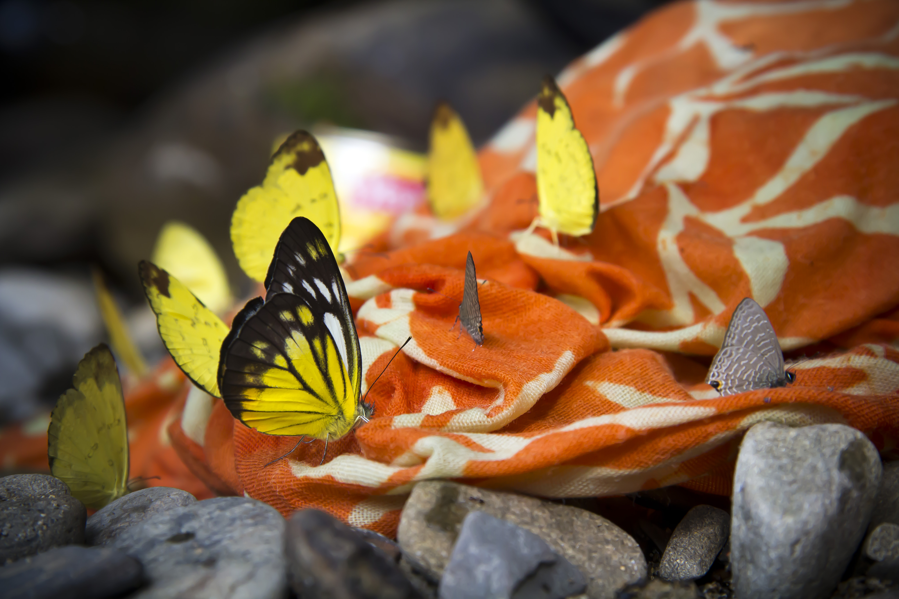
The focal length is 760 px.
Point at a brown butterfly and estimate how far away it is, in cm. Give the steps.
Location: (470, 304)
Edges: (468, 252), (475, 342)
Size in the image = √((475 − 468)² + (342 − 252)²) = 90 px
Physical size ≈ 1.6 cm
Distance = focal length × physical size ÷ size in the image = 760 × 1.6 ÷ 90 = 13.5 cm
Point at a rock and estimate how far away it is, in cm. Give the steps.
Location: (132, 512)
Edges: (84, 533), (186, 491)
Size in the image = √((186 − 84)² + (533 − 491)²) = 110 px
Physical size ≈ 1.9 cm
Distance = focal length × physical size ÷ size in the image = 760 × 1.9 ÷ 110 = 13.1 cm
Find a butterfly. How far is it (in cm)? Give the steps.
Location: (296, 346)
Edges: (290, 434), (303, 218)
Size in the image = √((303 − 290)² + (434 − 218)²) = 216 px
Physical size ≈ 3.4 cm
Distance = focal length × physical size ÷ size in the image = 760 × 3.4 ÷ 216 = 12.0 cm
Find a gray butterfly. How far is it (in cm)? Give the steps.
Location: (749, 354)
Edges: (743, 391), (754, 300)
Size in the image = √((754 − 743)² + (391 − 300)²) = 92 px
Physical size ≈ 1.6 cm
Distance = focal length × physical size ÷ size in the image = 760 × 1.6 ÷ 92 = 13.2 cm
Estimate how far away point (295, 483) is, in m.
0.129
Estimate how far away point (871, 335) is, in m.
0.150
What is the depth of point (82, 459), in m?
0.137
